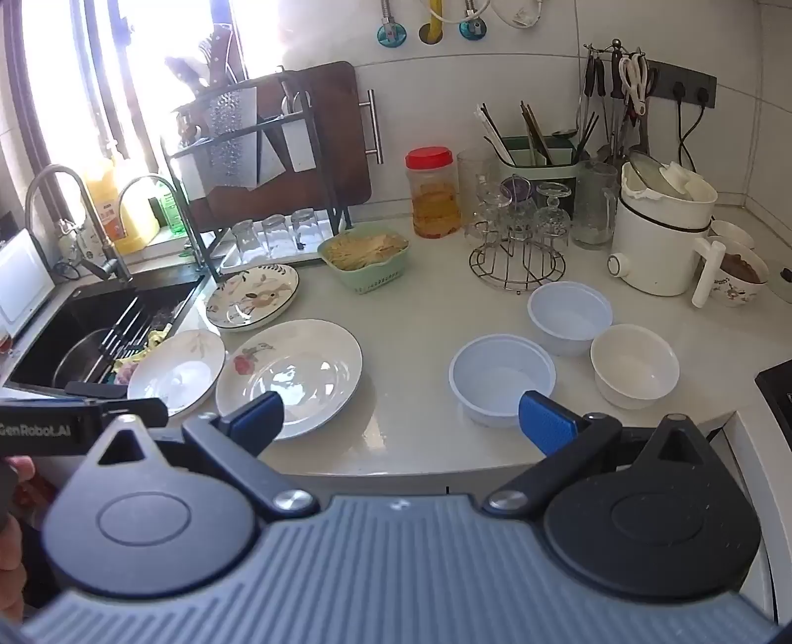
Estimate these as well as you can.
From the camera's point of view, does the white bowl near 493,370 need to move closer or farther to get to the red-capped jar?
Farther.

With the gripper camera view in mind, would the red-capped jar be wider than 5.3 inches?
No.

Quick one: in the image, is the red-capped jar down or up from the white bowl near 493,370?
Up.

